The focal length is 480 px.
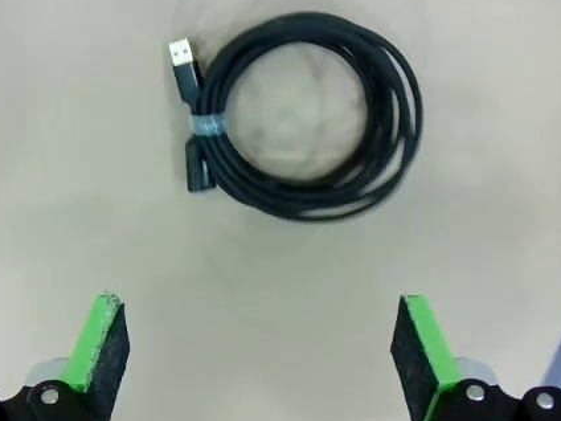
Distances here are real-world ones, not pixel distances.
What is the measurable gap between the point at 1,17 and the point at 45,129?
0.07 metres

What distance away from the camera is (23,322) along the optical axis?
30.6cm

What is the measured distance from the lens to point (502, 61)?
29.0cm

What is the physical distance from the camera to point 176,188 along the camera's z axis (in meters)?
0.29

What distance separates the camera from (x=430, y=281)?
1.143ft

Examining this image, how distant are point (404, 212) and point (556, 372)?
2.12 meters

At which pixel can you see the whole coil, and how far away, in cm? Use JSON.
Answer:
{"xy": [304, 118], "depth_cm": 28.4}

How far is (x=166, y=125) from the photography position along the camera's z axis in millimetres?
271

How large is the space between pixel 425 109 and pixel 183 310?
211 mm

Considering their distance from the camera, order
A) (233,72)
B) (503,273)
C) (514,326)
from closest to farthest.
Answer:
(233,72)
(503,273)
(514,326)

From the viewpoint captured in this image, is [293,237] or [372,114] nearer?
[372,114]

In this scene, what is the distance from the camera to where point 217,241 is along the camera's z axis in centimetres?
30.6

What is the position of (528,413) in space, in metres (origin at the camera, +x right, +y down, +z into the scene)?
(0.054, 0.044, 0.087)

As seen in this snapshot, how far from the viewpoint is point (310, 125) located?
0.29 m

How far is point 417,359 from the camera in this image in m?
0.12

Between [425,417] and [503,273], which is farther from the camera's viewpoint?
[503,273]

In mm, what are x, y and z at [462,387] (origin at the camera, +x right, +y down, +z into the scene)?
(42, 40, 98)

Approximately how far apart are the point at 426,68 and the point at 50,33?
228mm
